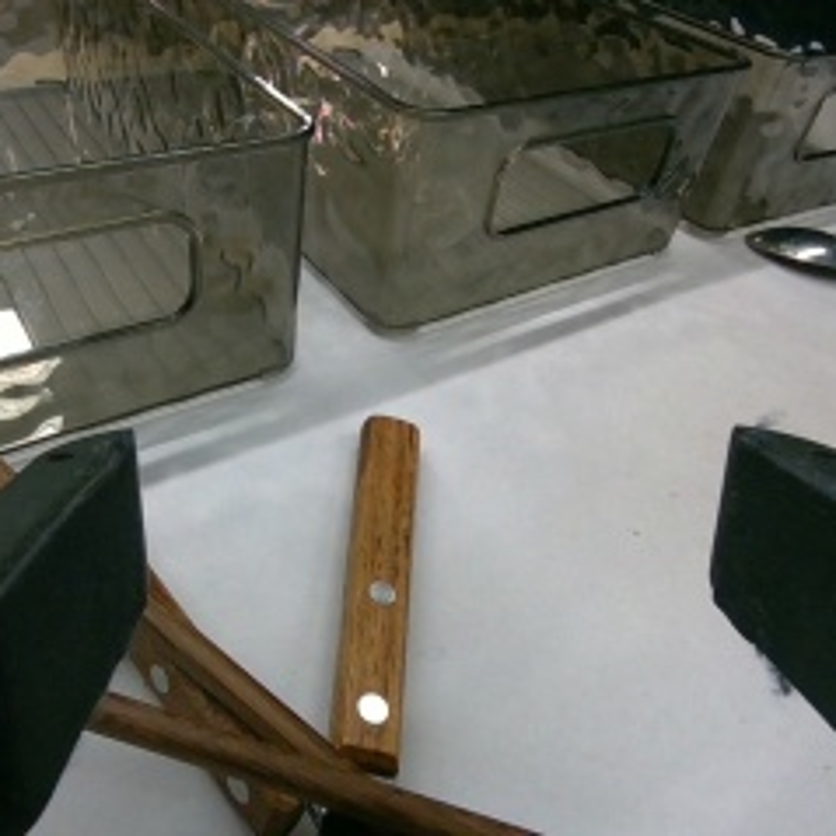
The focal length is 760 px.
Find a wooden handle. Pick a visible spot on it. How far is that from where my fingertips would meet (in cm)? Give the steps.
Where the fingertips would meet: at (434, 467), depth ≈ 11.4 cm
Wooden handle: at (379, 564), depth ≈ 17.2 cm
Ahead = object depth − fingertip depth = 17.2 − 11.4 = 5.8 cm
Right of the fingertips ≈ -0.7 cm
Down from the fingertips ≈ 2.6 cm
Total distance = √(ahead² + right² + down²) = √(5.8² + (-0.7)² + 2.6²) = 6.4 cm
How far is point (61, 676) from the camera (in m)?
0.07
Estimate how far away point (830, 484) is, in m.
0.08
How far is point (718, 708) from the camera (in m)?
0.17
